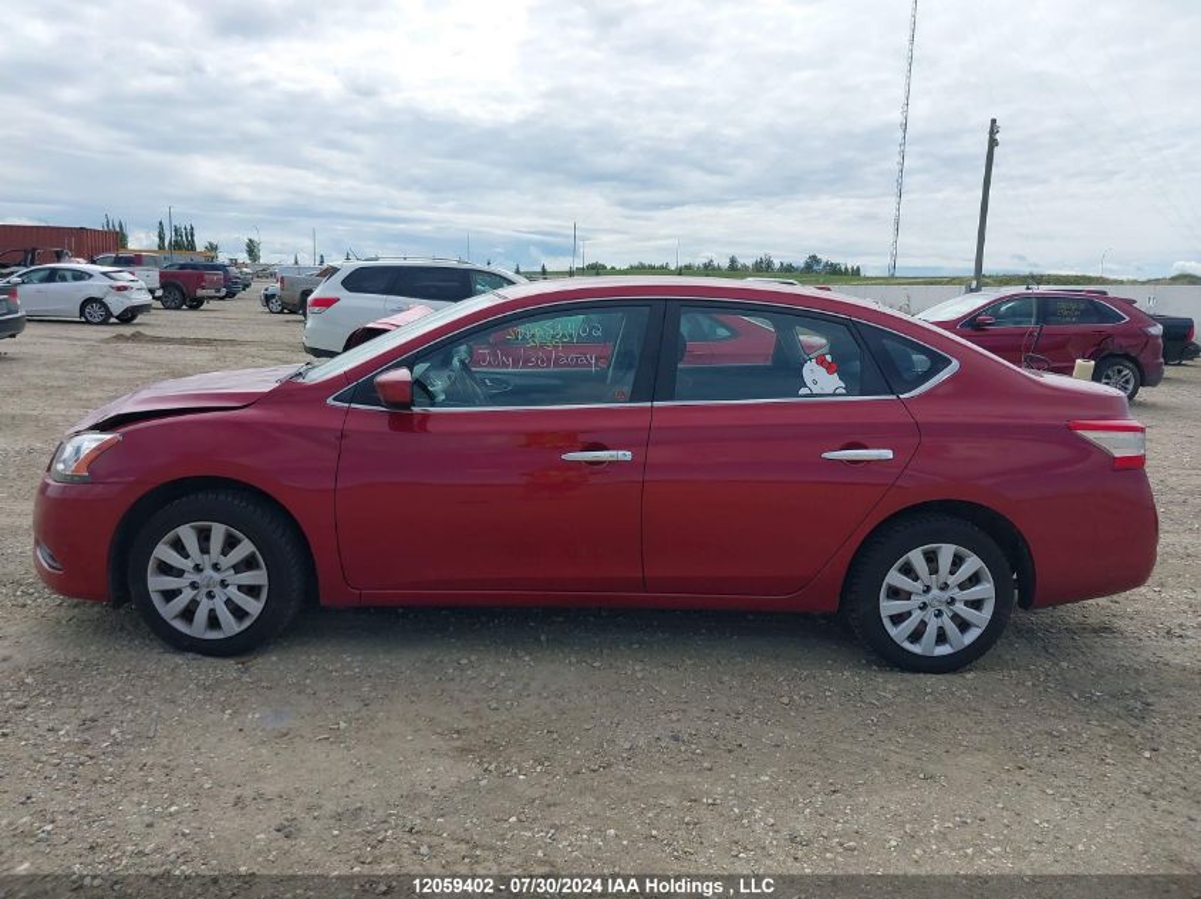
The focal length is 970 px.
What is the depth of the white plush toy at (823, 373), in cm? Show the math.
Edge pixels: (798, 391), (847, 391)
True size ≈ 21.0 cm
Apparent size = 847 - 798 = 49 px
Distance = focal length × true size / apparent size = 970 × 21.0 / 49 = 415.7 cm
